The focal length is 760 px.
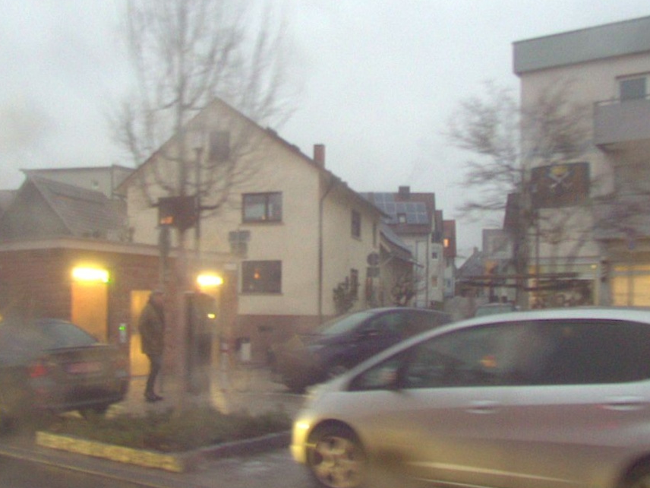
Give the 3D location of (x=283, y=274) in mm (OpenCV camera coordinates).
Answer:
(-1669, 1140, 29507)

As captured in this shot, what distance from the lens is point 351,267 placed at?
1370 inches

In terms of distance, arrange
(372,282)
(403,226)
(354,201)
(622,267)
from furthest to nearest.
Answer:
(403,226)
(372,282)
(354,201)
(622,267)

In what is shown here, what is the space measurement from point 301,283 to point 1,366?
67.9 ft

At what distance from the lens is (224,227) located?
100 feet

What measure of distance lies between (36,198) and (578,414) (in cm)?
4184

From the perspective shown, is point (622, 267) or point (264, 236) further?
point (264, 236)

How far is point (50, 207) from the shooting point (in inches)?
1648

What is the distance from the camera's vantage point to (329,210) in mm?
31114

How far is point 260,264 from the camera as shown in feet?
98.6

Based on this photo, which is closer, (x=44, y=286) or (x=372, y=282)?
(x=44, y=286)

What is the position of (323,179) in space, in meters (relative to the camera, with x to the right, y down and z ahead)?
(-0.09, -2.41, 29.71)

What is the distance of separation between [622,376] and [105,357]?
20.2 feet

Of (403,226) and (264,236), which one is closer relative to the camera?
(264,236)

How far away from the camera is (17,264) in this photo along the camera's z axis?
52.1ft

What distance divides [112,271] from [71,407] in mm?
7833

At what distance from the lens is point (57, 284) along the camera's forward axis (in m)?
15.2

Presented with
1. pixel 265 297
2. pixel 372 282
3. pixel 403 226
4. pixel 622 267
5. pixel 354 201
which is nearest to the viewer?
pixel 622 267

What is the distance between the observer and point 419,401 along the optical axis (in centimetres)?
573

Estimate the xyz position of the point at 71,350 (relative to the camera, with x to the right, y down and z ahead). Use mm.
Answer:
(-3159, 1290, 9156)

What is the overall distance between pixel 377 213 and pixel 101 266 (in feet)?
77.5

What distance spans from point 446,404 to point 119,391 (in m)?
5.27

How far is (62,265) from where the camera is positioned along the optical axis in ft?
50.0
